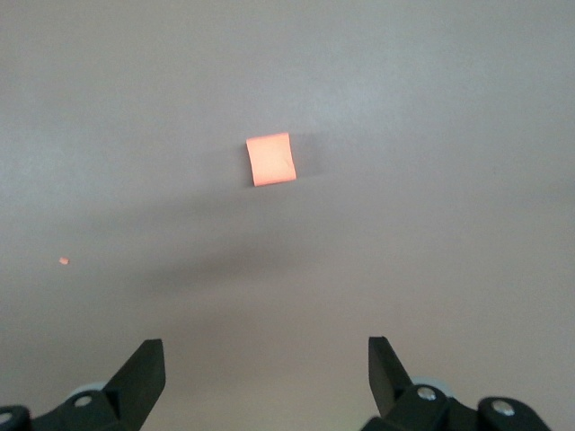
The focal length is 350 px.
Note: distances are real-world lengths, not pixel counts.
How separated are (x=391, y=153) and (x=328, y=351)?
34.5cm

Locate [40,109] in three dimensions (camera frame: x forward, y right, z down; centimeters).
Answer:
(51.3, -37.1, -16.1)

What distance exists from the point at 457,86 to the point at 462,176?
13.3 cm

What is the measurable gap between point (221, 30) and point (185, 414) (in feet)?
2.093

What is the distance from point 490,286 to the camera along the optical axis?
57.1 centimetres

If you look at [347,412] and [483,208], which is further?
[347,412]

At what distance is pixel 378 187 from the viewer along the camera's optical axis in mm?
539

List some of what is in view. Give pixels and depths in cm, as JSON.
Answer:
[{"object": "tiny orange crumb", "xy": [63, 260], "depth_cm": 56.2}, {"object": "orange block", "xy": [270, 159], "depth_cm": 47.7}]

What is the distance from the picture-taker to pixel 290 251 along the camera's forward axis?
0.560 metres

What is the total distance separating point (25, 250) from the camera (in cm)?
55.9

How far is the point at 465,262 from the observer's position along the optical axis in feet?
1.846

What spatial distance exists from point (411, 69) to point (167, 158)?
1.265ft

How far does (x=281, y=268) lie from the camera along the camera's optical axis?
0.565 meters

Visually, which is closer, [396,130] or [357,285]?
[396,130]

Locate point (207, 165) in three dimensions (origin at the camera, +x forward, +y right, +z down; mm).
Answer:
(532, -126, -78)

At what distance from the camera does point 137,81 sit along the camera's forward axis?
0.505 m

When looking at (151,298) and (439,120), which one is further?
(151,298)

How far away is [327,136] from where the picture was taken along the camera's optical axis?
52.3cm
